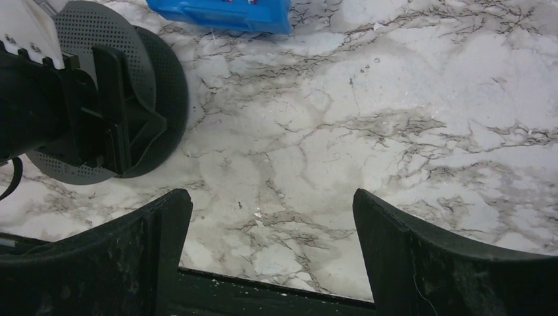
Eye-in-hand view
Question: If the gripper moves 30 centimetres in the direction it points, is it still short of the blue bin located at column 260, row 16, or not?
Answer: no

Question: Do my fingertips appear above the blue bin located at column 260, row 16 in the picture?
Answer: No.

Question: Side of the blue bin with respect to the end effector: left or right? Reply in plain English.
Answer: Hmm, left.

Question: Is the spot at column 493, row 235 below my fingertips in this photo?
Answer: Yes.

